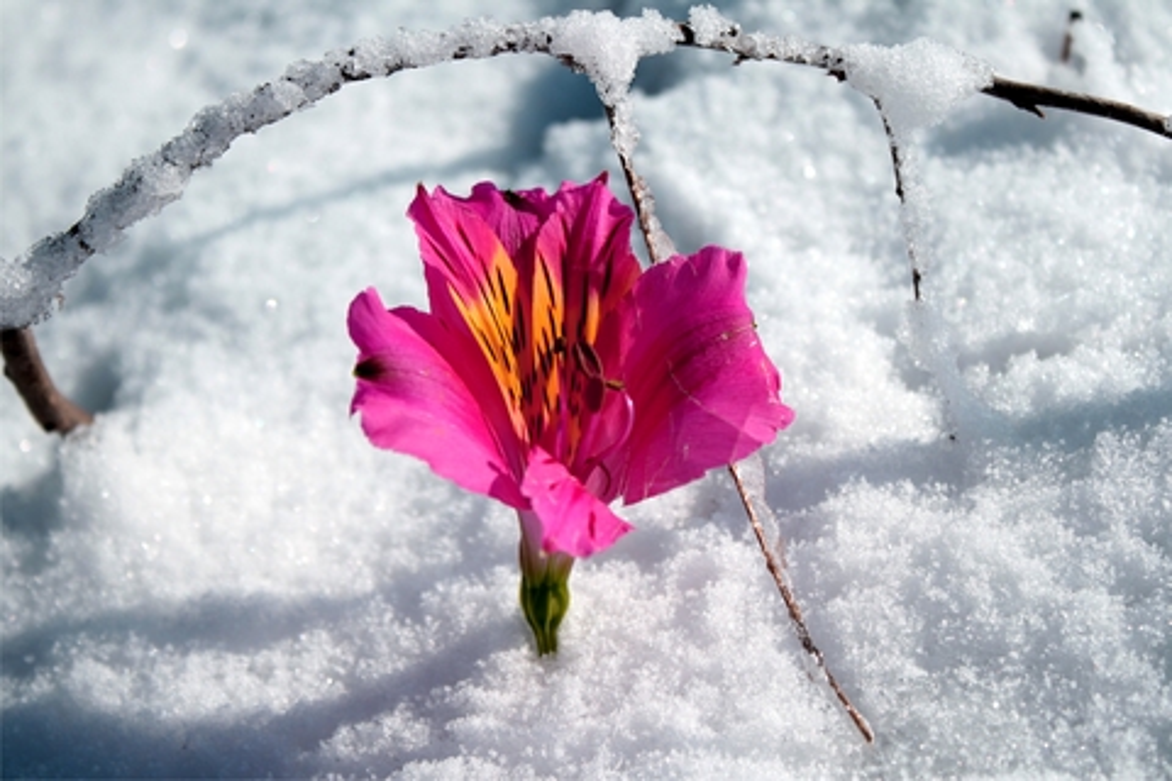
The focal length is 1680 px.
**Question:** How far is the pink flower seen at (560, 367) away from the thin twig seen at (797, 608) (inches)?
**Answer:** 1.9 inches

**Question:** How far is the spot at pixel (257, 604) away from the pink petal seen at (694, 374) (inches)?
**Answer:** 3.7 inches

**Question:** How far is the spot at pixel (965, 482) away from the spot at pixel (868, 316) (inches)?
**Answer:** 1.9 inches

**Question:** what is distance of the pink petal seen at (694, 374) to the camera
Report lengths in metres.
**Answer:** 0.237 metres

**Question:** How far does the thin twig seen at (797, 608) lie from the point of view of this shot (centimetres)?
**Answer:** 23.8 centimetres

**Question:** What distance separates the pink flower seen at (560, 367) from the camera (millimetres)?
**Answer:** 248 millimetres

